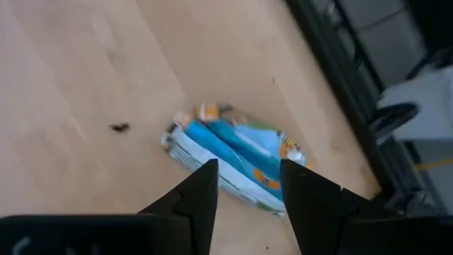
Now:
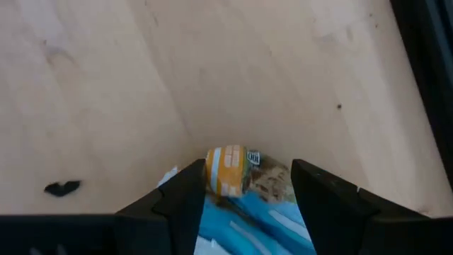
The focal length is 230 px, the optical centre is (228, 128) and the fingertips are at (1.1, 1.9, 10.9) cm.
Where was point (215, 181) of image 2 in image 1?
[203, 115]
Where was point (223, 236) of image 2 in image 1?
[208, 139]
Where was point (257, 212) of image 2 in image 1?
[227, 133]
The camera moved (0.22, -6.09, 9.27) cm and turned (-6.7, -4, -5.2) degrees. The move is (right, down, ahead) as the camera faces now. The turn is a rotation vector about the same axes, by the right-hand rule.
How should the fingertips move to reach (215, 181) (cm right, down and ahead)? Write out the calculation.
In image 1: (203, 115)
Lens distortion: small
Corrected for the turn = (203, 115) rotated by (6.7, 4, 5.2) degrees = (221, 86)
Parallax in y = 86 - 181 = -95 px
Pixels from centre = 86 - 128 = -42 px
Depth = (focal length * move down - pixels from centre * move ahead) / parallax = (230 * (-6.09) - (-42) * 9.27) / (-95) = (-1400.7 - (-389.34)) / (-95) = -1011.36 / (-95) = 10.6 cm
Right of the camera = (x - centre x) * depth / focal length = (215 - 228) * 10.6 / 230 = -0.6 cm
Down from the camera = (y - centre y) * depth / focal length = (181 - 128) * 10.6 / 230 = 2.4 cm
From the fingertips = (right, down, depth) - fingertips = (-0.6, 2.4, 10.6) - (1.1, 1.9, 10.9) = (-1.7, 0.5, -0.3) cm
Would closing now pinch that exact spot? yes
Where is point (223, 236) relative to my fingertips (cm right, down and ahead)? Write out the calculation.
In image 1: (208, 139)
Lens distortion: small
Corrected for the turn = (208, 139) rotated by (6.7, 4, 5.2) degrees = (224, 111)
Parallax in y = 111 - 236 = -125 px
Pixels from centre = 111 - 128 = -17 px
Depth = (focal length * move down - pixels from centre * move ahead) / parallax = (230 * (-6.09) - (-17) * 9.27) / (-125) = (-1400.7 - (-157.59)) / (-125) = -1243.11 / (-125) = 9.9 cm
Right of the camera = (x - centre x) * depth / focal length = (223 - 228) * 9.9 / 230 = -0.2 cm
Down from the camera = (y - centre y) * depth / focal length = (236 - 128) * 9.9 / 230 = 4.6 cm
From the fingertips = (right, down, depth) - fingertips = (-0.2, 4.6, 9.9) - (1.1, 1.9, 10.9) = (-1.3, 2.7, -1.0) cm
Would closing now pinch that exact spot? no
